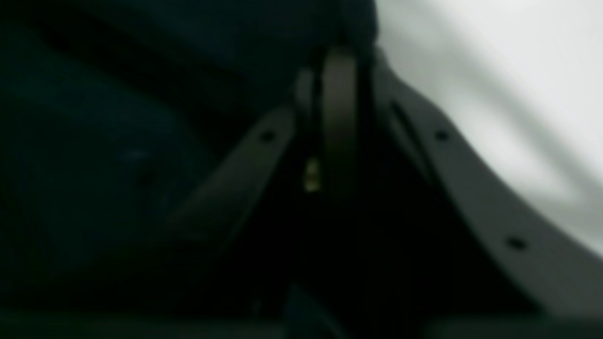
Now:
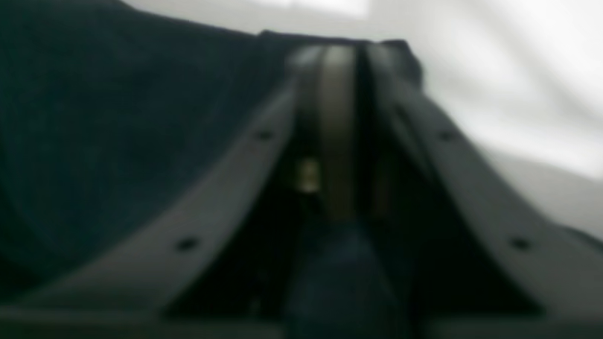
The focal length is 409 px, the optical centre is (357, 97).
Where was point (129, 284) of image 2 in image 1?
on the gripper
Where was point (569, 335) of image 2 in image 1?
on the gripper
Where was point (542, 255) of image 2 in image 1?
on the gripper
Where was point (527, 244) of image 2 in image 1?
on the gripper
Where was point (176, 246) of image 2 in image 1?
on the gripper
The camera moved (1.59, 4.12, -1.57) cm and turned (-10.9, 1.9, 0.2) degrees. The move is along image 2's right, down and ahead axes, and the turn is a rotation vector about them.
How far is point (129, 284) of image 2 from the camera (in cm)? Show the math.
Match in image 1: it moves with the camera, so can't triangulate
Depth by eye: about 4.9 cm
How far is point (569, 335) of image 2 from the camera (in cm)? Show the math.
Match in image 1: it moves with the camera, so can't triangulate
Depth by eye: about 3.8 cm
